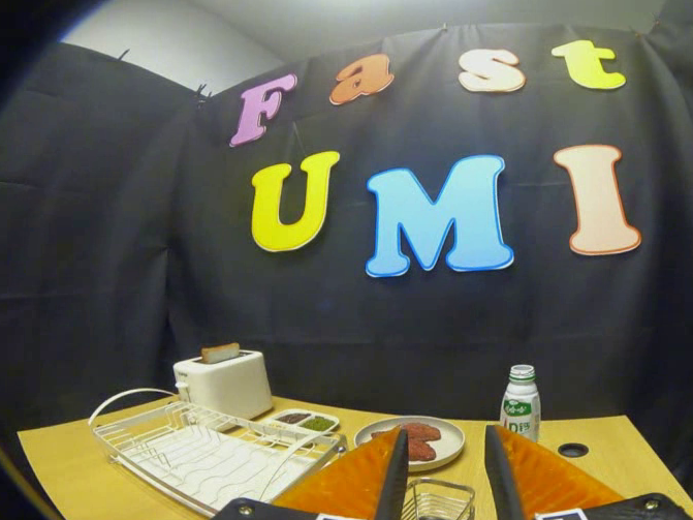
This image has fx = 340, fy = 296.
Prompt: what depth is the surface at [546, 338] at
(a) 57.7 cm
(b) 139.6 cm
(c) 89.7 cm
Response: a

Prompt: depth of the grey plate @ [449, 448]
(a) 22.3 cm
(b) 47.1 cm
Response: b

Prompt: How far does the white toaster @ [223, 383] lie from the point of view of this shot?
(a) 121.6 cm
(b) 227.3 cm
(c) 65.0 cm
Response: c

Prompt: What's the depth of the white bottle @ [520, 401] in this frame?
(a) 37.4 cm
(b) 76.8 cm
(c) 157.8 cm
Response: a

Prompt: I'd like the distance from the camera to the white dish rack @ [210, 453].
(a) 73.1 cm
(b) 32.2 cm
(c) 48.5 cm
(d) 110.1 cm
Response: c

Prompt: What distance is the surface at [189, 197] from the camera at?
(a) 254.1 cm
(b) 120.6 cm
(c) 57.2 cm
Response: b

